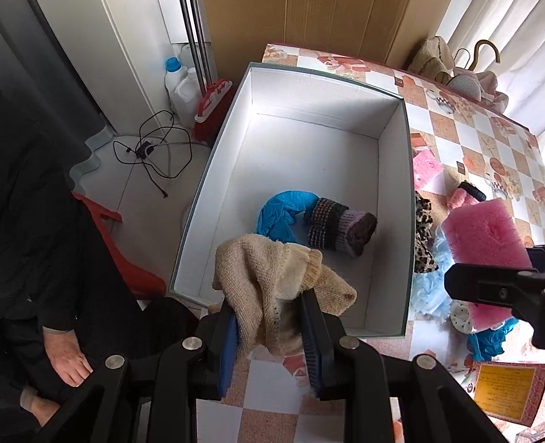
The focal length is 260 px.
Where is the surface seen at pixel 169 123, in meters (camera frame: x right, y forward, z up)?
(-0.444, 1.009, 0.427)

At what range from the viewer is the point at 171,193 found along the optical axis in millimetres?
926

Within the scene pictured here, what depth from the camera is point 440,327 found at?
0.896ft

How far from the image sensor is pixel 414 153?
1.191ft

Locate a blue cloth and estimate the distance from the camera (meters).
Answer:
(282, 215), 0.278 meters

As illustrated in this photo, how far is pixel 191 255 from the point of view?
0.231m

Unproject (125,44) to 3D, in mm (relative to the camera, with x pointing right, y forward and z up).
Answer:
(-458, 577, 560)

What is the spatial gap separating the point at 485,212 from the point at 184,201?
92.4 cm

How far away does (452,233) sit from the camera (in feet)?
0.384

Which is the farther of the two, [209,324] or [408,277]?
[408,277]

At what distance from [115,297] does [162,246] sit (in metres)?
0.487

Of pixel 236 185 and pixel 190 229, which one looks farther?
pixel 236 185

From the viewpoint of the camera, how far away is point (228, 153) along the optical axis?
0.957 ft

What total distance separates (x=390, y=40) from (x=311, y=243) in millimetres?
565

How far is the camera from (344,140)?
359mm

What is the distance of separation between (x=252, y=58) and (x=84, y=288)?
33.10 inches

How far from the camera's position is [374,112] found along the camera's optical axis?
31.4 cm

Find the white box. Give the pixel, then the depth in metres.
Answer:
(394, 177), 0.280 metres

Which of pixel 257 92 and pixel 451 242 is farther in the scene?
pixel 257 92
